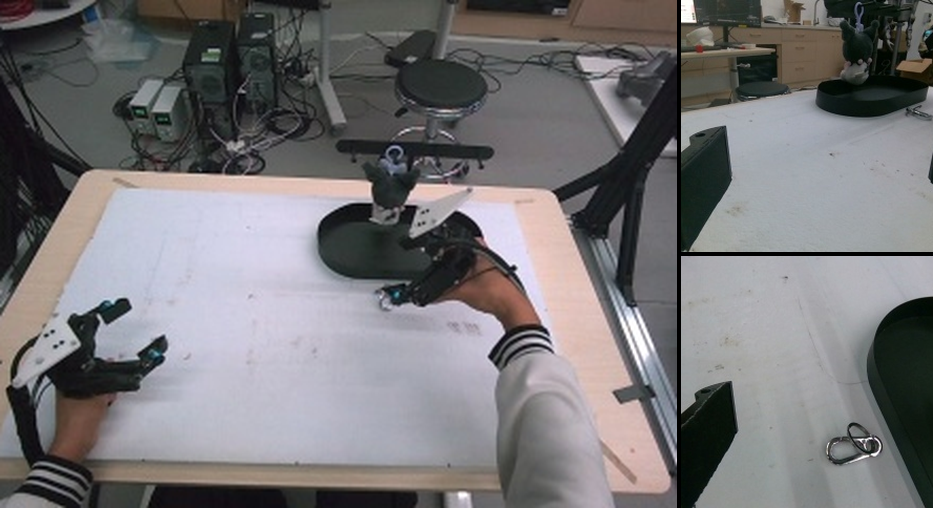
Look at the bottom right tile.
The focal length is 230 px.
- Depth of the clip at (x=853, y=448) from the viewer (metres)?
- I'd estimate 0.196 metres.
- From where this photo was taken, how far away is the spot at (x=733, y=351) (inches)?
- Approximately 9.5 inches.
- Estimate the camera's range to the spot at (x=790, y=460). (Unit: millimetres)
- It's about 192 millimetres away.
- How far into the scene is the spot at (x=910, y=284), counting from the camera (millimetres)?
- I'd say 288 millimetres.
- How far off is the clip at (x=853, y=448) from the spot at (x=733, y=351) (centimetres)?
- Approximately 15.5 centimetres.
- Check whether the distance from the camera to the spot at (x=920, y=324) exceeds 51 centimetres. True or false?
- False.
